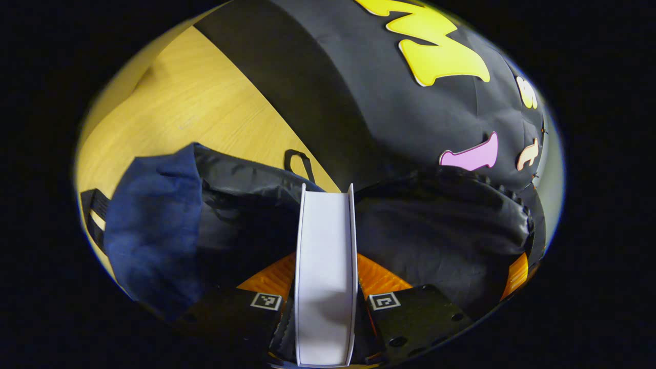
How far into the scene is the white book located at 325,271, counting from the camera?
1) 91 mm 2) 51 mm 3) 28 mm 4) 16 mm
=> 1) 91 mm
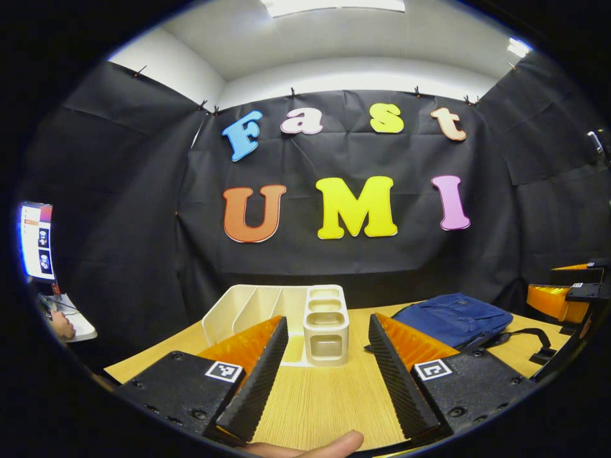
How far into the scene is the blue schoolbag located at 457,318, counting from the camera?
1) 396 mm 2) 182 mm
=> 1) 396 mm
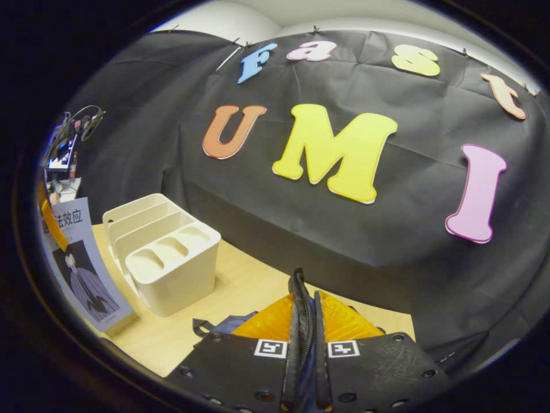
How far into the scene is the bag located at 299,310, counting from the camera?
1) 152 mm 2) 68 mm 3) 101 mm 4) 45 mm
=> 3) 101 mm
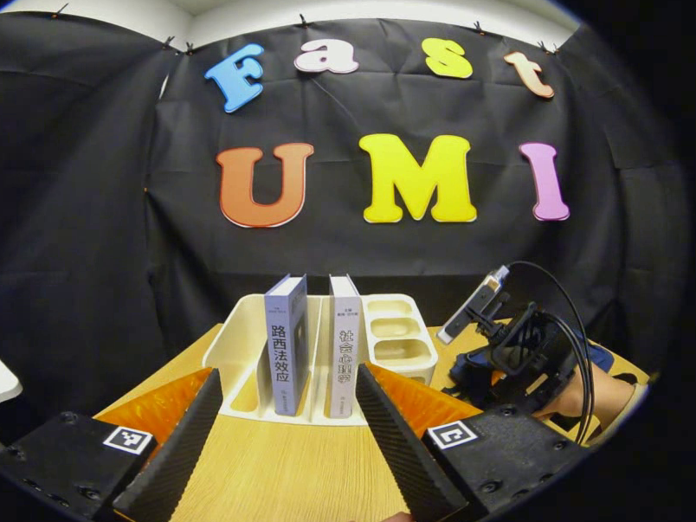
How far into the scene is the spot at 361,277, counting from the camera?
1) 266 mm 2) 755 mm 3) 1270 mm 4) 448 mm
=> 2) 755 mm
